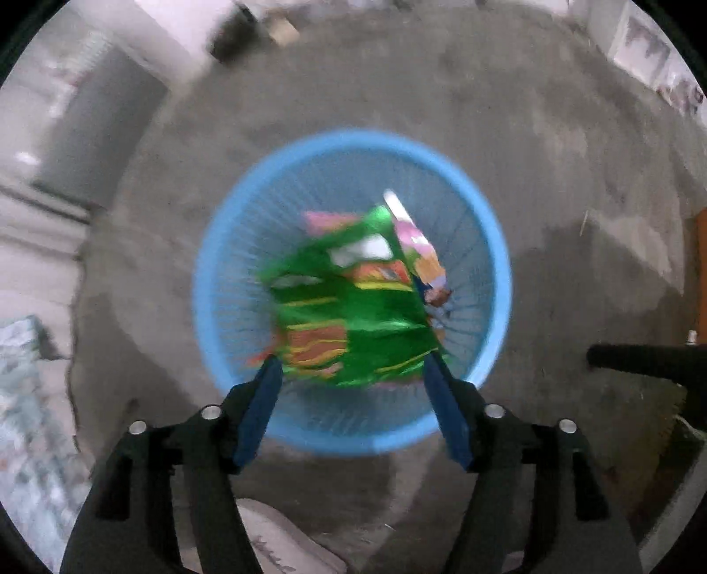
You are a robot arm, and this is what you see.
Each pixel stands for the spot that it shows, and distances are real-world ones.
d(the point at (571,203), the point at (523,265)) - 5.1 in
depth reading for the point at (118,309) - 12.5 in
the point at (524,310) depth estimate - 10.4 in
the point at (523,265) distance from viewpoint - 10.5 in
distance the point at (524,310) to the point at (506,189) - 5.7 in
